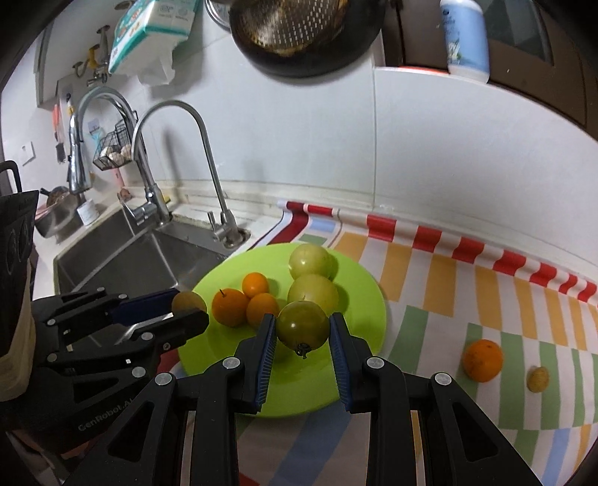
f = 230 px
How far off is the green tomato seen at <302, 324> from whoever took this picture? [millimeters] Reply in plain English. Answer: The green tomato seen at <302, 324> has a depth from the camera of 109 millimeters.
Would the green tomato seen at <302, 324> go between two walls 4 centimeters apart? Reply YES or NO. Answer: YES
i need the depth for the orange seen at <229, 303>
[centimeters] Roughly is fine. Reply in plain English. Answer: The orange seen at <229, 303> lies at roughly 22 centimeters from the camera.
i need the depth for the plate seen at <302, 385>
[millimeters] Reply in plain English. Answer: The plate seen at <302, 385> is at a depth of 169 millimeters.
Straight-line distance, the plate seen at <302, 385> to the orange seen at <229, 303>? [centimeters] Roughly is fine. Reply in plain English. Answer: The Euclidean distance from the plate seen at <302, 385> to the orange seen at <229, 303> measures 11 centimeters.
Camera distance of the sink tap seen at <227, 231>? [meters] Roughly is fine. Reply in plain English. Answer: The distance from the camera to the sink tap seen at <227, 231> is 0.37 meters.
